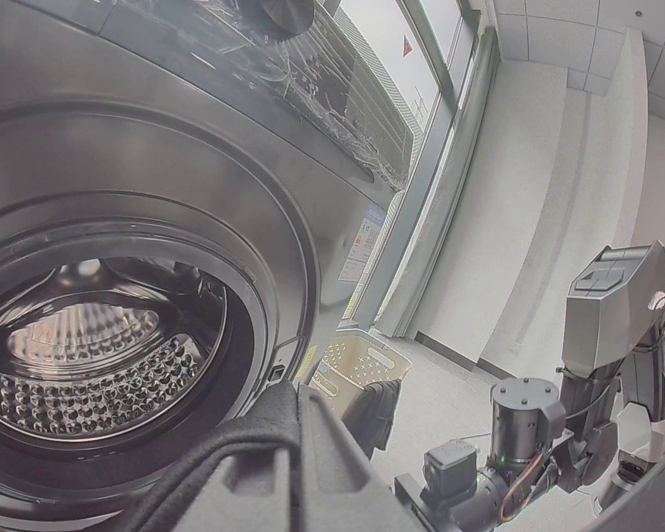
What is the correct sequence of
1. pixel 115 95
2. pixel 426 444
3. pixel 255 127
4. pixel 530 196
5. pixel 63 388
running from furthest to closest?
1. pixel 530 196
2. pixel 426 444
3. pixel 63 388
4. pixel 255 127
5. pixel 115 95

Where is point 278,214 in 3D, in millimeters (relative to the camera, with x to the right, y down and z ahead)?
(-46, -44, 233)

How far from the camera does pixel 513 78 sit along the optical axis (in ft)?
6.330

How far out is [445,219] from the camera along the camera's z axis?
2.116m

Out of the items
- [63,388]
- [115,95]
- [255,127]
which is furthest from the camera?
[63,388]

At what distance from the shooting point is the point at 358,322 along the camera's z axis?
2.183m

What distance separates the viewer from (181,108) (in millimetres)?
128

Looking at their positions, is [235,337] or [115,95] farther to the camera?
[235,337]

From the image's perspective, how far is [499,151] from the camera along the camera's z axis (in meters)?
2.003

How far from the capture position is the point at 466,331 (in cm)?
220.9

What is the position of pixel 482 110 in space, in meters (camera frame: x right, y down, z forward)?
(1.306, -1.257, 2.002)

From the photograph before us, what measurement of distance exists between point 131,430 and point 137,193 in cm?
33.6

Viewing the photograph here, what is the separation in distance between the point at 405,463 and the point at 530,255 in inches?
77.59

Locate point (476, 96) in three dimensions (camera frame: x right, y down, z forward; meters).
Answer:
(1.194, -1.307, 1.873)

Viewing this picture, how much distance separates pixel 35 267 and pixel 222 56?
0.540 feet

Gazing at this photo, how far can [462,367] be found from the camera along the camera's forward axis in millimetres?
2241

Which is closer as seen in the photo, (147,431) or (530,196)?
(147,431)

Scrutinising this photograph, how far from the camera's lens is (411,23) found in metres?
1.215

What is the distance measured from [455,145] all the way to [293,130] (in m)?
2.158

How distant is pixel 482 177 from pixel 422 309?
3.895ft

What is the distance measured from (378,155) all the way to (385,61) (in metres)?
1.313

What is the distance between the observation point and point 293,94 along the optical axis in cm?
17.8

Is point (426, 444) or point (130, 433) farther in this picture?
point (426, 444)
